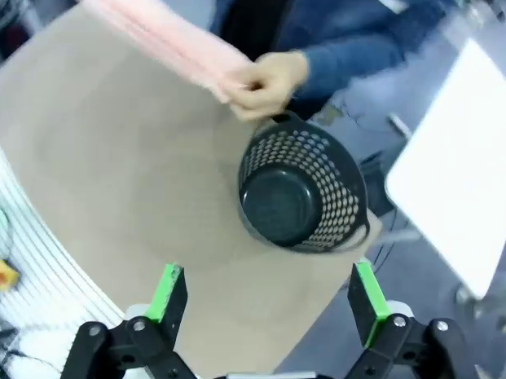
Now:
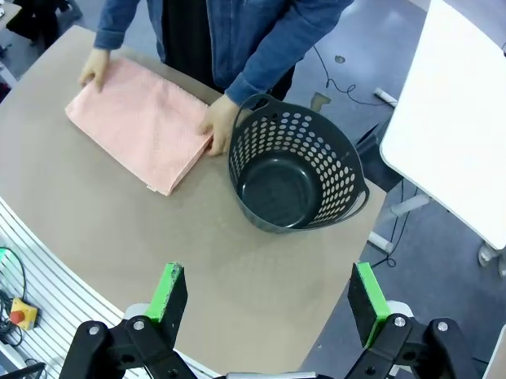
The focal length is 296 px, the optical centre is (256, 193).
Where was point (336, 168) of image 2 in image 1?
[341, 194]
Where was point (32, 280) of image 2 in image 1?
[18, 244]
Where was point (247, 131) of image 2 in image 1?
[262, 142]
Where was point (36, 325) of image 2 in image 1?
[15, 289]
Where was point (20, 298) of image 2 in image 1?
[4, 260]
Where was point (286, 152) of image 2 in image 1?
[294, 167]
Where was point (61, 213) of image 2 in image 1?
[60, 185]
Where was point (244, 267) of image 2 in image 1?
[232, 272]
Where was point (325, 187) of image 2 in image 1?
[325, 209]
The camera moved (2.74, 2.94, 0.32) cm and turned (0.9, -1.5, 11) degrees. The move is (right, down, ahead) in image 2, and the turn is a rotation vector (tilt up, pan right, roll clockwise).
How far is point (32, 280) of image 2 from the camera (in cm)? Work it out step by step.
In image 1: (18, 244)
Lens distortion: too large to triangulate
Depth by eye: about 70.0 cm
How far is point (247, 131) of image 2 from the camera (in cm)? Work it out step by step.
In image 1: (262, 142)
Lens distortion: small
Without the rotation = (262, 142) rotated by (-0.9, 1.5, -11) degrees = (260, 146)
Disparity in y = 146 - 131 = 15 px
Pixels from centre = 146 - 193 = -47 px
Depth = (focal length * move down - pixels from centre * move ahead) / disparity = (296 * 2.94 - (-47) * 0.32) / 15 = (870.24 - (-15.04)) / 15 = 885.28 / 15 = 59.0 cm
